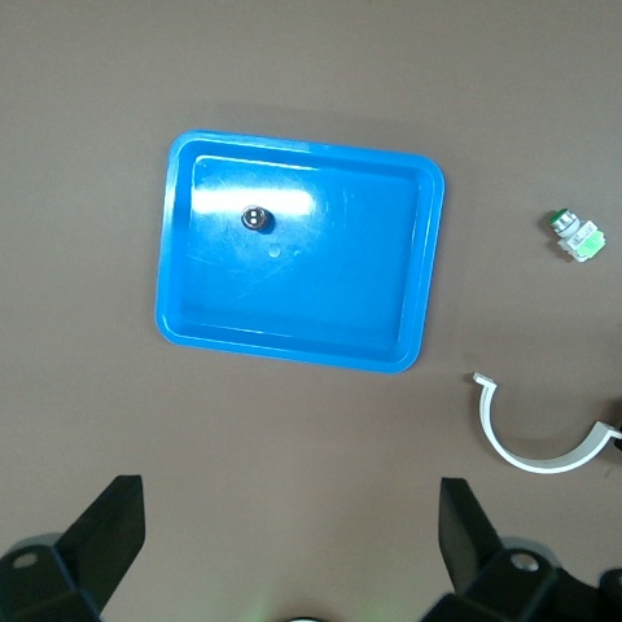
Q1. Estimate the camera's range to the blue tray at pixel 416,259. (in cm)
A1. 61.1 cm.

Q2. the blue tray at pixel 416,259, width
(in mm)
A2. 334 mm.

